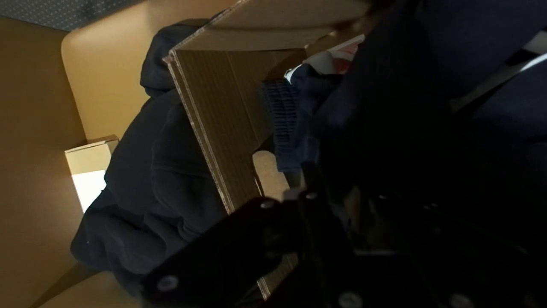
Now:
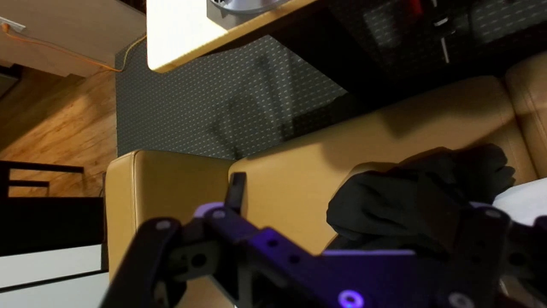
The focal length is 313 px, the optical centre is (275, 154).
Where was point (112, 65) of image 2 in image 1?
out of view
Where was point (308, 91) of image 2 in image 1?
out of view
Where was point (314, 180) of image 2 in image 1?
[140, 45]
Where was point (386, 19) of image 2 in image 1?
out of view
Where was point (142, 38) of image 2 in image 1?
out of view
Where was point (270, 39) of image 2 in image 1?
out of view
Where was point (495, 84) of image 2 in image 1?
out of view
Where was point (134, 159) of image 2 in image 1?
out of view
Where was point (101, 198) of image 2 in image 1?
out of view
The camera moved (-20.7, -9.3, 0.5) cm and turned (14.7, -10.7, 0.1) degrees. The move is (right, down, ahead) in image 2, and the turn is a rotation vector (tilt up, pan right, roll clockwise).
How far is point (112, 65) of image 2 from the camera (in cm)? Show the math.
Match in image 1: out of view, so can't triangulate
Depth ≈ 204.9 cm
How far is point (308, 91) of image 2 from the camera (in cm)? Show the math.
Match in image 1: out of view, so can't triangulate
Depth ≈ 119.4 cm
